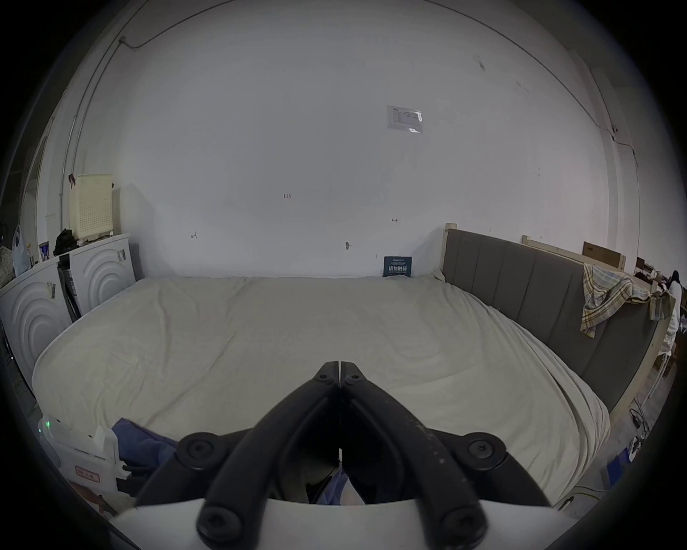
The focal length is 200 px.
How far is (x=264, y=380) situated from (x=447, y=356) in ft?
1.525

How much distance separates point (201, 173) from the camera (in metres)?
0.939

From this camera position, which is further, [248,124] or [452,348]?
[248,124]

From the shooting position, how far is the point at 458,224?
1150mm

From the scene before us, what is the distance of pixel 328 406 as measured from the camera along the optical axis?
0.075 m

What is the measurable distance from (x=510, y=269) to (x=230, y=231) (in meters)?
1.390

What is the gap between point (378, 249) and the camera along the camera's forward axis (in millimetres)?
1163

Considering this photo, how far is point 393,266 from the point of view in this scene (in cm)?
120.1

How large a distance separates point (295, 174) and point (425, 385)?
1.105 m

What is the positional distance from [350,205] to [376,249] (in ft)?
0.962

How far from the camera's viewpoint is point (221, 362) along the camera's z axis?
431mm

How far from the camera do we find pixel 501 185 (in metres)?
1.080

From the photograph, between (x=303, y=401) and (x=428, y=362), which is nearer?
(x=303, y=401)

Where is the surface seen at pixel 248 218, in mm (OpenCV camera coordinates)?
(-546, -327, 1053)

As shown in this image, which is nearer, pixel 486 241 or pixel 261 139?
pixel 486 241

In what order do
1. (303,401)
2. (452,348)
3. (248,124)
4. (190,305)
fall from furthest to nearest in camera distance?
(248,124)
(190,305)
(452,348)
(303,401)

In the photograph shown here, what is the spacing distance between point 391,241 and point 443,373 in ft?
2.821

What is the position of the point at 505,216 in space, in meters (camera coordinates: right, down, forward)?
(1.197, -0.436, 1.150)

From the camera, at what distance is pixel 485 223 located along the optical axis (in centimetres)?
115.8

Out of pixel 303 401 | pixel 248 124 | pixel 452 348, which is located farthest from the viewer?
pixel 248 124

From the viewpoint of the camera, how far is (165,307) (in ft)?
2.128

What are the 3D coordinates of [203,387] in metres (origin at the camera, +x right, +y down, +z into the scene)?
(-0.317, 0.254, 0.342)

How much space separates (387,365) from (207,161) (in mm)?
1385
